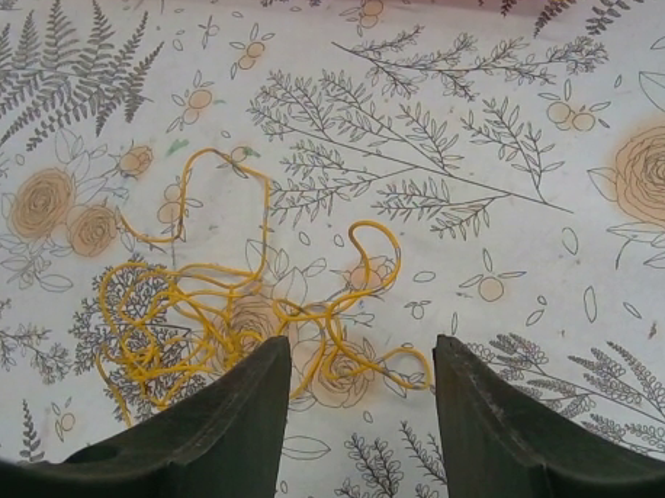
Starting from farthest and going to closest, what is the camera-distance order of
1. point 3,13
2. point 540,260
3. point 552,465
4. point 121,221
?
point 3,13, point 121,221, point 540,260, point 552,465

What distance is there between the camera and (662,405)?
0.572 ft

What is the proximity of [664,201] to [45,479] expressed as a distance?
0.694ft

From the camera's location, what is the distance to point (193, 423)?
8.8 centimetres

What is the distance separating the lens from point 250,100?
0.278 m

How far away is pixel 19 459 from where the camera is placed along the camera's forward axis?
0.250 metres

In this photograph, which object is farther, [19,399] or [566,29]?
[19,399]

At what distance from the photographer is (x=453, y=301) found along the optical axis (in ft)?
0.689

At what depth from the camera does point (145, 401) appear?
0.784 ft

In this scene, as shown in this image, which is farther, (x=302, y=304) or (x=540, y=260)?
(x=302, y=304)

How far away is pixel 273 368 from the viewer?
12.1 cm

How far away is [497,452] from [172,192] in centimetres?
22.8

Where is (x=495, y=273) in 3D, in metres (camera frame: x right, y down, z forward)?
(0.061, 0.009, 0.208)

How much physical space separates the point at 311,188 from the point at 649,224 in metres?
0.134

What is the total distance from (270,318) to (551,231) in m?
0.114

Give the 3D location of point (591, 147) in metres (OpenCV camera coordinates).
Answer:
(0.099, -0.039, 0.213)

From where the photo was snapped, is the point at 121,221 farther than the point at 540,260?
Yes

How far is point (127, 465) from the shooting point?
6.8cm

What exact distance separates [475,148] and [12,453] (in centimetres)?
23.8

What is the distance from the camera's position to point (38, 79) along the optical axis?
338 mm

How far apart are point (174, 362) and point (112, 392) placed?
3.2cm

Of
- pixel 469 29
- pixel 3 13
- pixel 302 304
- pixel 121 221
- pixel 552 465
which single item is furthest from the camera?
pixel 3 13

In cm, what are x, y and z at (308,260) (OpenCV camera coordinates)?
(-1.0, 0.5, 23.7)
